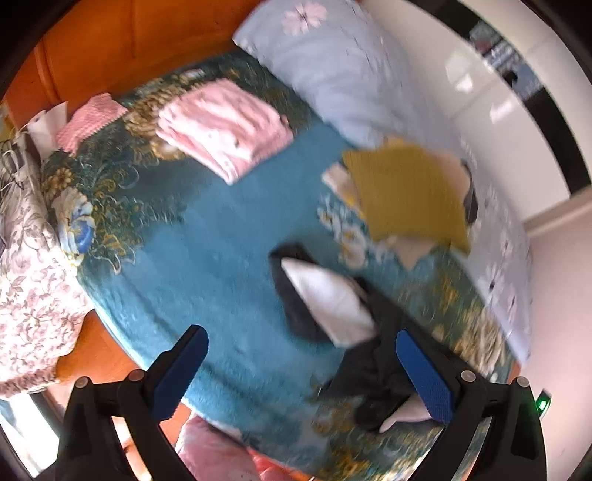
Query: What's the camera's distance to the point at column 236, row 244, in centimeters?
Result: I'd say 43.2 centimeters.
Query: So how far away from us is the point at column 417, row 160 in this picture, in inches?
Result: Depth: 18.0 inches.
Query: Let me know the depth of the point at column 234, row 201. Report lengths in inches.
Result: Close to 17.9 inches.
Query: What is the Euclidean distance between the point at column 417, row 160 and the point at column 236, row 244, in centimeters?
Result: It comes to 45.5 centimeters.
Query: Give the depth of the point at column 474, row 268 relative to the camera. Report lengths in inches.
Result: That's 24.3 inches.
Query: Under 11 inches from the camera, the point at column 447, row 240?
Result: nope
